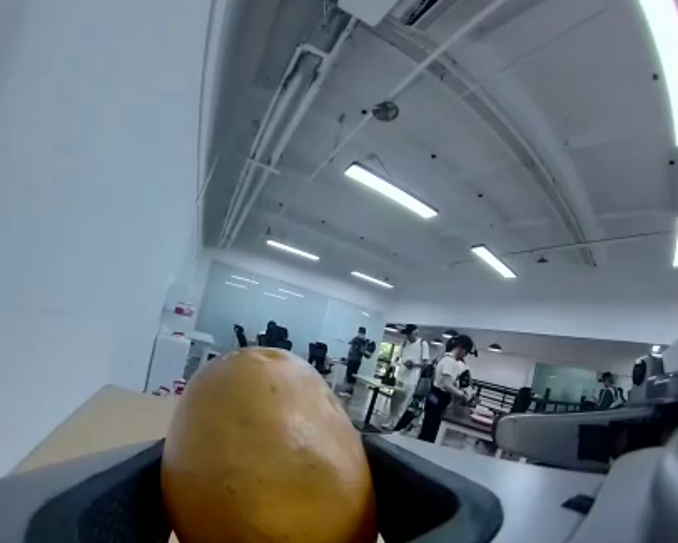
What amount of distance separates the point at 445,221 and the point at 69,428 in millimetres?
4832

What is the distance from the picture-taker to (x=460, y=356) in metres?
2.44

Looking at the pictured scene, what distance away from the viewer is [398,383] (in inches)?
134.58

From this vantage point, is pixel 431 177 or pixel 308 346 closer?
pixel 431 177

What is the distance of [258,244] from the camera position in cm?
507.4

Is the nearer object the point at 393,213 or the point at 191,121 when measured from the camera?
the point at 191,121

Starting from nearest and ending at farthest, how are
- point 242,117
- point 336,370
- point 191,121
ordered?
point 191,121 → point 242,117 → point 336,370

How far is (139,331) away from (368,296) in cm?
528.8

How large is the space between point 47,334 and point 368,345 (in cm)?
526.4

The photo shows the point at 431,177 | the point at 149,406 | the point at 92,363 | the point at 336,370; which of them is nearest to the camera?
the point at 92,363

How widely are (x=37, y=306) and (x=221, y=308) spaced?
15.531 feet

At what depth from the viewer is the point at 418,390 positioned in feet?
7.67

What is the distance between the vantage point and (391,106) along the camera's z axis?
1.68 meters

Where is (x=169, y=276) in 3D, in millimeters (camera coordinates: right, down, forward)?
(-1288, -1, 1659)

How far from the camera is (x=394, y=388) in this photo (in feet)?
10.98

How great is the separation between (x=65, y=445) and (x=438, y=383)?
101.65 inches

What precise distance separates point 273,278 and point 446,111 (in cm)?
407.1

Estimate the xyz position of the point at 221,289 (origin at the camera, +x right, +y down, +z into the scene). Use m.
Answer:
(-2.297, 0.318, 4.594)

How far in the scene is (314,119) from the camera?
9.086 ft

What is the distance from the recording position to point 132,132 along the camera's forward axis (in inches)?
18.29

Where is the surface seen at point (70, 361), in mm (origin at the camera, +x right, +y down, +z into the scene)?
(-629, 195, 357)

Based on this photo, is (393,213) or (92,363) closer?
(92,363)

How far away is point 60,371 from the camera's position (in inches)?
12.17
